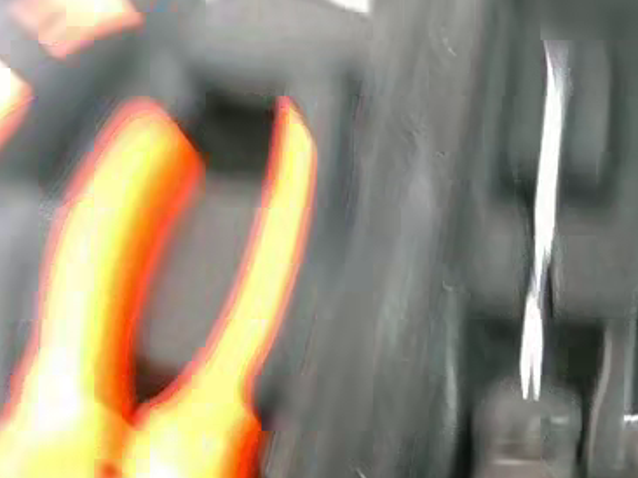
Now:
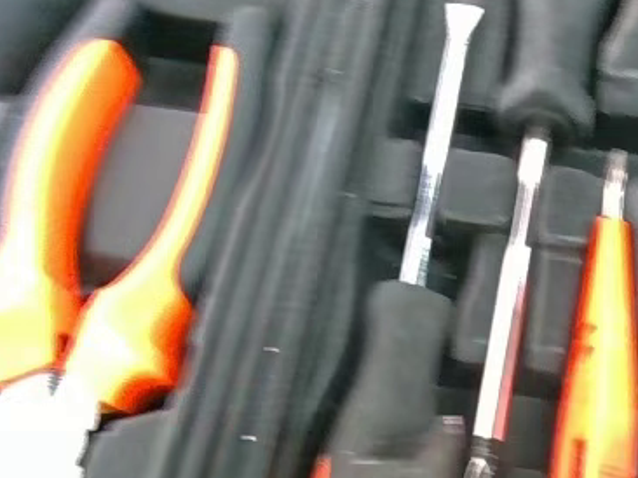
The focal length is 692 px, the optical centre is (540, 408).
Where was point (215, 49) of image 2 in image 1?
[279, 111]
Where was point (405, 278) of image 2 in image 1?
[520, 379]
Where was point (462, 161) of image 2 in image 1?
[576, 237]
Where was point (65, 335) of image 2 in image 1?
[109, 466]
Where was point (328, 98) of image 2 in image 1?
[416, 167]
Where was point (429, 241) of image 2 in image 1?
[545, 336]
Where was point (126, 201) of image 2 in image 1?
[182, 298]
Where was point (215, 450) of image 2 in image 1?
out of view
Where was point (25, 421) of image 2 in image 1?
out of view
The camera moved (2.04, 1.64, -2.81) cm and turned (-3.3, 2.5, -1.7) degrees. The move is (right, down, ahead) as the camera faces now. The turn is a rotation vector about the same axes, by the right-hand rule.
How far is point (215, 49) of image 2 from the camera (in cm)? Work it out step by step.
Match in image 1: (279, 111)
Lens distortion: too large to triangulate
Depth ≈ 17.3 cm
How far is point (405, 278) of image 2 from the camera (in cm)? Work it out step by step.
Match in image 1: (520, 379)
Lens distortion: small
With the camera's turn undone = (520, 379) rotated by (3.3, -2.5, 1.7) degrees = (491, 338)
Parallax in x = 491 - 405 = 86 px
Pixels from centre = 491 - 540 = -49 px
Depth = (focal length × move right - pixels from centre × move ahead) / parallax = (692 × 2.04 - (-49) × (-2.81)) / 86 = (1411.68 - 137.69) / 86 = 1273.99 / 86 = 14.8 cm
